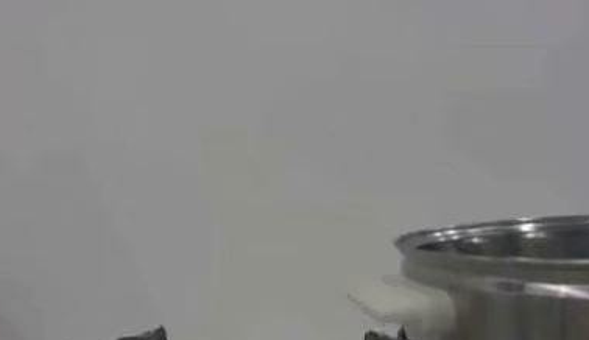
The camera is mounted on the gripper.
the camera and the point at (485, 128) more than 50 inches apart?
Nope
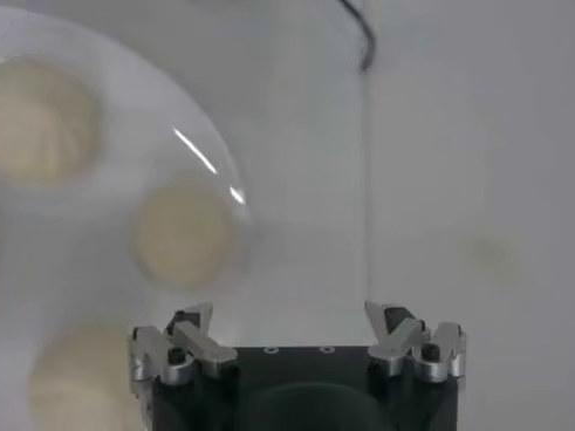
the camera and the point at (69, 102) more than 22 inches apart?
Nope
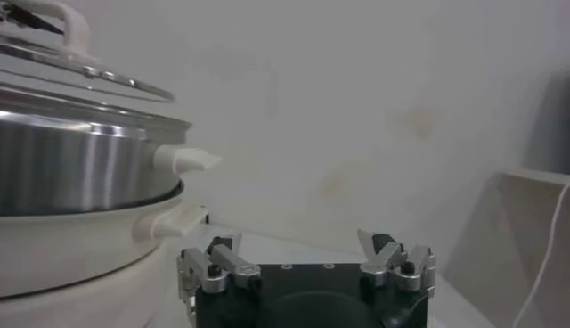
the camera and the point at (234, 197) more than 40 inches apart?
Nope
